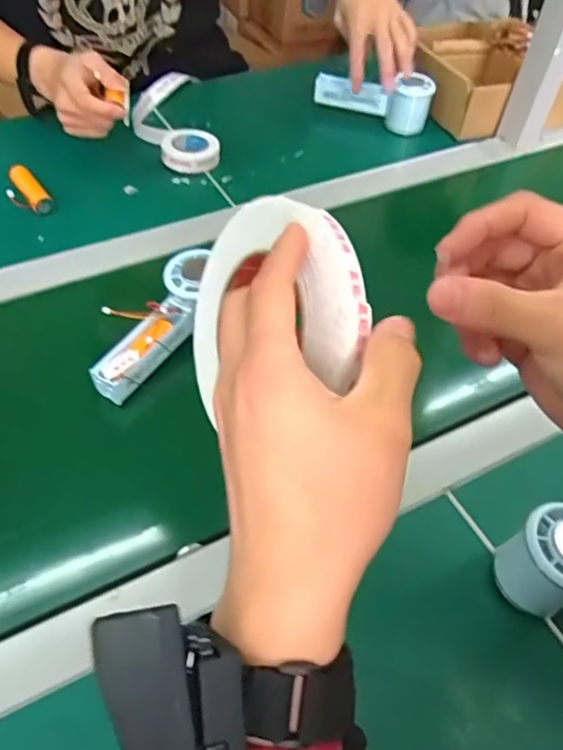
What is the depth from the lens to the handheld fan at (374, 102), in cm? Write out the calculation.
Edges: (318, 74), (429, 111)
True span across the line of sight ≈ 15.1 cm
Apparent span = √((429 - 318)² + (111 - 74)²) = 117 px
Focal length ≈ 600 px
Distance = focal length · true span / apparent span = 600 · 15.1 / 117 = 77.4 cm
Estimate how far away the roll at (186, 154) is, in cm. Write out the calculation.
Edges: (160, 151), (220, 151)
True span across the line of sight ≈ 7.2 cm
Apparent span = 220 - 160 = 60 px
Distance = focal length · true span / apparent span = 600 · 7.2 / 60 = 72.0 cm
